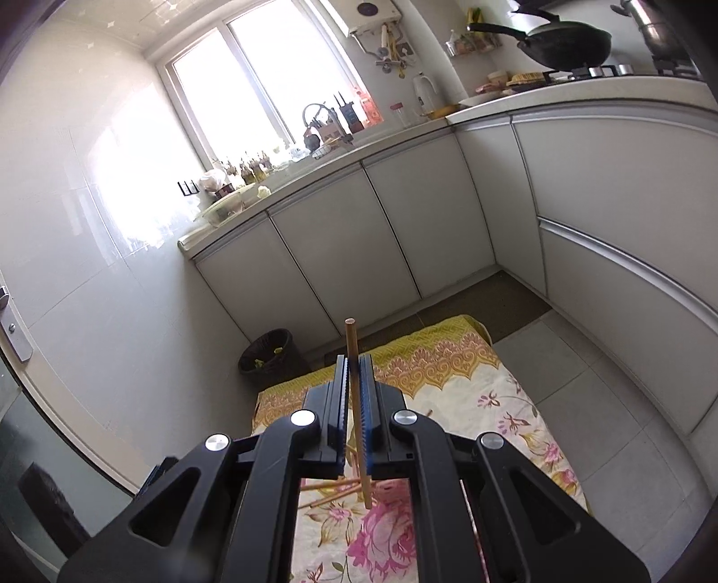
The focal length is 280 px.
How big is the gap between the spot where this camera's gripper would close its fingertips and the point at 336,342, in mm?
1178

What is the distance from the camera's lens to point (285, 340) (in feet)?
3.682

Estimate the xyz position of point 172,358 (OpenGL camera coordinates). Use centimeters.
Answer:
(-58.1, -19.7, -73.5)

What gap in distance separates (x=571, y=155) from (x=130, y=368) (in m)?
1.223

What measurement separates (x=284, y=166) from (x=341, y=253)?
2.521ft

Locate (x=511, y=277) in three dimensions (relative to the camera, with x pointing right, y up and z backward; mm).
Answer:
(745, 90, -1163)

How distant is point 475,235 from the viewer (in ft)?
3.658

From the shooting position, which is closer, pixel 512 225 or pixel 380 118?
pixel 512 225

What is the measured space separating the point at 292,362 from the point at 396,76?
1.593 metres

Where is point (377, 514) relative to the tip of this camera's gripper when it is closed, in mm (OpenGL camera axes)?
(37, -322, -221)

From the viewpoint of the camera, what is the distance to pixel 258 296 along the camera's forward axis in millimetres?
1143

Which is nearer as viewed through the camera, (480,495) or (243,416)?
(480,495)

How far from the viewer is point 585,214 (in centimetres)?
47.4

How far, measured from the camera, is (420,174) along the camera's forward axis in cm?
98.2

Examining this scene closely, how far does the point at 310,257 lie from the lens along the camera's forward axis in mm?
1092

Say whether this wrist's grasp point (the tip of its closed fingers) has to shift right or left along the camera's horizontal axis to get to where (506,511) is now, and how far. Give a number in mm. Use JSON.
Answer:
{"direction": "right", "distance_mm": 34}

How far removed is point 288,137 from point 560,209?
147.7 centimetres

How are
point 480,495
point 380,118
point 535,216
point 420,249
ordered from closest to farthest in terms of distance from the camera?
point 480,495 → point 535,216 → point 420,249 → point 380,118

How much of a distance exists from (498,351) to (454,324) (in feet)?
1.240

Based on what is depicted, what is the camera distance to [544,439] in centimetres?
32.0

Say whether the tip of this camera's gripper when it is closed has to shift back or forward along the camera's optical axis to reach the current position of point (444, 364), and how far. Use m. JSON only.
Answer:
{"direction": "forward", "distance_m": 0.435}

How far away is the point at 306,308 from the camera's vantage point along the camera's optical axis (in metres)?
1.190

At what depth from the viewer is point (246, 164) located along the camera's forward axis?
140.5 centimetres

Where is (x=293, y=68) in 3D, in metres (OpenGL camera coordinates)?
(-0.372, 1.403, -1.243)

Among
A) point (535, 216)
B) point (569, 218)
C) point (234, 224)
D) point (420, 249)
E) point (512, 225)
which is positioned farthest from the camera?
point (420, 249)

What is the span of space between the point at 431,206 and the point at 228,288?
0.915 m

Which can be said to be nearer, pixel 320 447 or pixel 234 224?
pixel 320 447
